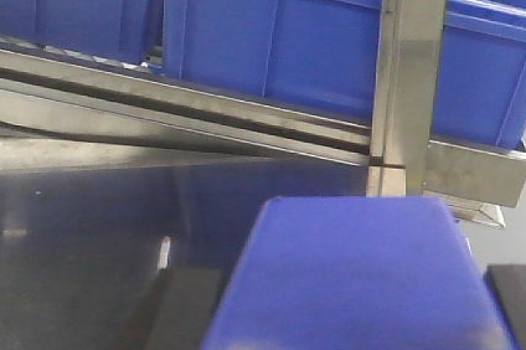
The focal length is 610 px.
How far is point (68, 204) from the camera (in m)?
0.581
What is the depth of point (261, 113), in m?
0.730
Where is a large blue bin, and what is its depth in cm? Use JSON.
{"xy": [360, 341], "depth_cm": 7.8}
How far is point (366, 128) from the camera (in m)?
0.733
